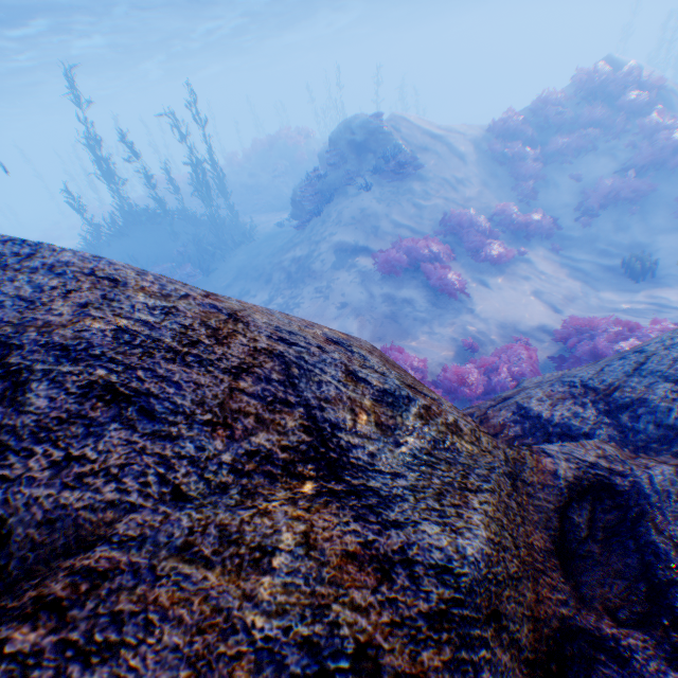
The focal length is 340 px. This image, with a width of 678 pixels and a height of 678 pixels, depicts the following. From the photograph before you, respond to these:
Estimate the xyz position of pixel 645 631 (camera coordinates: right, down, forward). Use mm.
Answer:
(1459, 1393, 1612)

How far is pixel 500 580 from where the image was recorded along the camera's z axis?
1.13 metres

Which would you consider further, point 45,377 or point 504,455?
point 504,455

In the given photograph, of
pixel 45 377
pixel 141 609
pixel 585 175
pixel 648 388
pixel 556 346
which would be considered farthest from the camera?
pixel 585 175

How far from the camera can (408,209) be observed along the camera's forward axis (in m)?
12.9

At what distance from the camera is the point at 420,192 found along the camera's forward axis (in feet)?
43.6

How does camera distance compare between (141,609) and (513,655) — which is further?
(513,655)

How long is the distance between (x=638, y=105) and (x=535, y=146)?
349cm

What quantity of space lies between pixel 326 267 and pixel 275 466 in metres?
11.5

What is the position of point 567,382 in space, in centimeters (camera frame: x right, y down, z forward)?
(223, 43, 331)

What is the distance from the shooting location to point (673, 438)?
2.48m

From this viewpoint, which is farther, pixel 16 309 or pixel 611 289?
pixel 611 289

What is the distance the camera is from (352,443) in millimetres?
1341

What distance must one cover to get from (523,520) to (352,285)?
10085 millimetres

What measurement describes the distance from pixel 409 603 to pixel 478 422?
8.15 feet

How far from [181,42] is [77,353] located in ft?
141

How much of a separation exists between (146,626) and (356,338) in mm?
1851

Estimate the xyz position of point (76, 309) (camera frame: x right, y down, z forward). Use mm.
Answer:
(-996, -111, 1288)

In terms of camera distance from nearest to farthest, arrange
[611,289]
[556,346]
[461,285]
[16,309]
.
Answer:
[16,309] → [556,346] → [461,285] → [611,289]

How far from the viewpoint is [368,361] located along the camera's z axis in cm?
187

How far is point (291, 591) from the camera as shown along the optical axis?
2.97 ft

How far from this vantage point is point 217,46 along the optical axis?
3572 centimetres

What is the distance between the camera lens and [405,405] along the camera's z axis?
1598 millimetres
